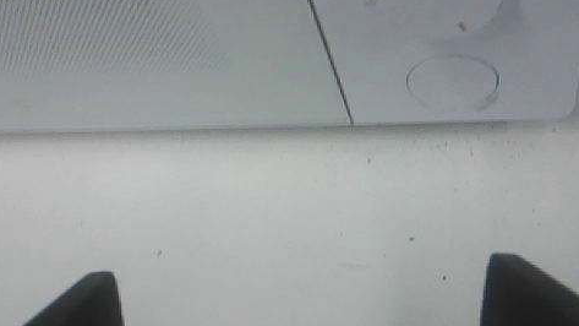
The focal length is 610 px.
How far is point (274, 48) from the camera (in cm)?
24.0
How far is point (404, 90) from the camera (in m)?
0.25
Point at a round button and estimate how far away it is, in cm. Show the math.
Position in the image: (453, 82)
Edge pixels: (407, 84), (496, 84)
Span in the image = 496 - 407 = 89 px
Physical span ≈ 3.4 cm
Depth = focal length × physical span / span in the image = 610 × 3.4 / 89 = 23.3 cm
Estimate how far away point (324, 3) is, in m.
0.21
